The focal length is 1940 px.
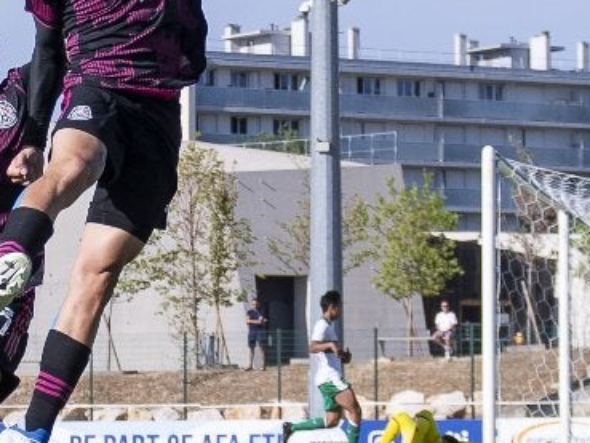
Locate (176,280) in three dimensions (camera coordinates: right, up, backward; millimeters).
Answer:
(-3343, -1675, -54814)

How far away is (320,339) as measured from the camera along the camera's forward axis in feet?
79.0

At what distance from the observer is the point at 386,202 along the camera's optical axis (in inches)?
2555

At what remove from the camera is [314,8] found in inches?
1078

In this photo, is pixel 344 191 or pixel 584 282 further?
pixel 344 191

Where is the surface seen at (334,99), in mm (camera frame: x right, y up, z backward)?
(547, 1670, -26729)

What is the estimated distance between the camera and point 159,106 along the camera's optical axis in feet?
23.6

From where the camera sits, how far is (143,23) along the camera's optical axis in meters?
7.18

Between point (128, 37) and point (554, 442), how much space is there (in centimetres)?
1836

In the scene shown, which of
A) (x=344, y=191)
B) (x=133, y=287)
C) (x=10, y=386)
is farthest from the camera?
(x=344, y=191)

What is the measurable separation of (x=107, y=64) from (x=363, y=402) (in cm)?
3080

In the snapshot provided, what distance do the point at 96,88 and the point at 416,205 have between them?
2219 inches

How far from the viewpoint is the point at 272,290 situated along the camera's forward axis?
66.7m

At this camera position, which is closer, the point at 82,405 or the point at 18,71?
the point at 18,71

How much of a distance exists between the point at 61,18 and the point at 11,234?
111cm

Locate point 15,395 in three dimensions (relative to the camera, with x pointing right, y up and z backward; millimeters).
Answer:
(-5958, -3721, -41117)

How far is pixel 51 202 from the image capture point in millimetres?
6686

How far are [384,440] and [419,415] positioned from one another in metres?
0.56

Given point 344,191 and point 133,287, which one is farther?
point 344,191

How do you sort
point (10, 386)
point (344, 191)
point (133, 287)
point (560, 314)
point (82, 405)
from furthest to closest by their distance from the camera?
point (344, 191) > point (133, 287) > point (82, 405) > point (560, 314) > point (10, 386)

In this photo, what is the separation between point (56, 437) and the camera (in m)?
28.5

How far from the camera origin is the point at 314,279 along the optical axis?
2667 cm

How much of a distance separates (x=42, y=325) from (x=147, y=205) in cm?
5121
